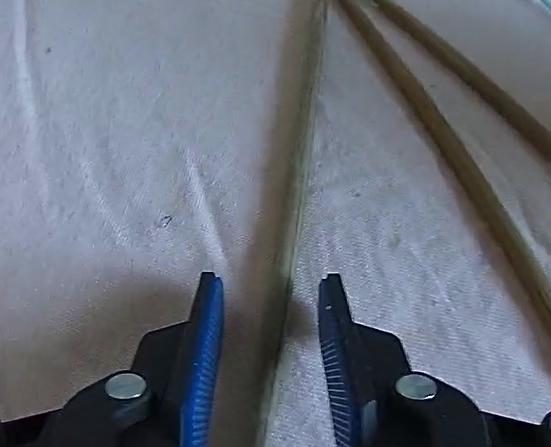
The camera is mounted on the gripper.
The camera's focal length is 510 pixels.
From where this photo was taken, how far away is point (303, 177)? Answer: About 156mm.
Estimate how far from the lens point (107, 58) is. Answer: About 178mm.
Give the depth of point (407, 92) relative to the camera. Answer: About 177mm.
